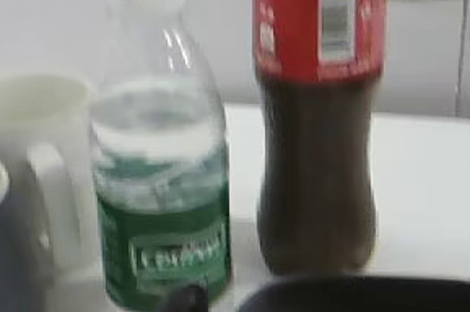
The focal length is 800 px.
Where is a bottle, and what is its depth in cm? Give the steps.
Location: (317, 33)
Edges: (265, 125), (369, 125)
Size in the image = 369 - 265 = 104 px
Actual size: about 5.0 cm
Distance from the camera = focal length * actual size / size in the image = 800 * 5.0 / 104 = 38.5 cm
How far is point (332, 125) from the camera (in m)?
0.379
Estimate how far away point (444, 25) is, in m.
0.595
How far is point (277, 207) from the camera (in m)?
0.403
